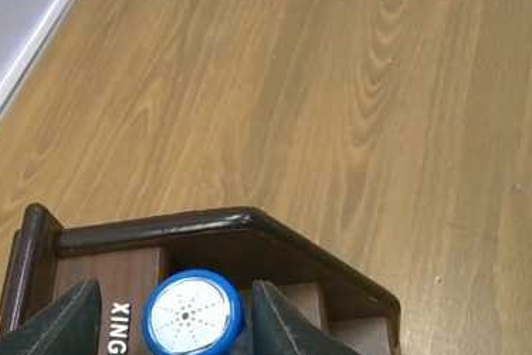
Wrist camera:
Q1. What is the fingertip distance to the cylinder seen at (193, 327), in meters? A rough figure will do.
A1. approximately 0.01 meters

